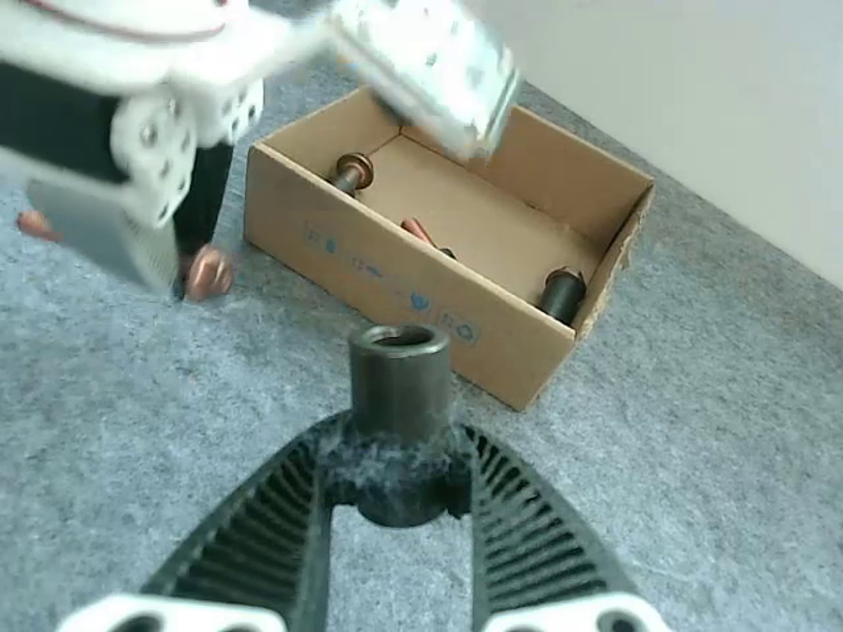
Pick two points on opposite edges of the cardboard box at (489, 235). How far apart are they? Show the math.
Physical size ≈ 16.0 cm
Endpoints: (304, 119), (604, 307)
Apparent size = √((604 − 304)² + (307 − 119)²) = 354 px
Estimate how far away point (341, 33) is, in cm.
11.0
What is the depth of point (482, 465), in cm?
10.7
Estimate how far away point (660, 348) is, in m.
0.31
